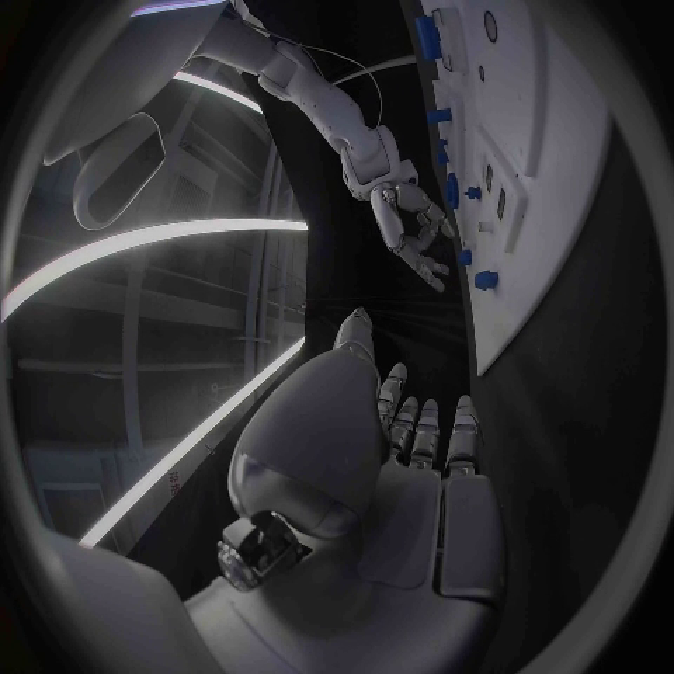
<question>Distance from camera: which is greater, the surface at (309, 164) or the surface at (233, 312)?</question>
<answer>The surface at (233, 312).</answer>
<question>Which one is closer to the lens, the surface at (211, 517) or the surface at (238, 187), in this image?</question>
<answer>The surface at (211, 517).</answer>
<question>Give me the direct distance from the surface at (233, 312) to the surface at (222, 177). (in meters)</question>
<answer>1.45 meters.</answer>
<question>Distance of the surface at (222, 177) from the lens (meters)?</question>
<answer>1.89 meters.</answer>
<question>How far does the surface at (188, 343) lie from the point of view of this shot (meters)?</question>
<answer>1.67 meters.</answer>
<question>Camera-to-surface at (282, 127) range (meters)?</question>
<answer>0.83 meters.</answer>
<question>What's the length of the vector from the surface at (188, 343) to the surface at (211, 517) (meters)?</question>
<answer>1.72 meters.</answer>
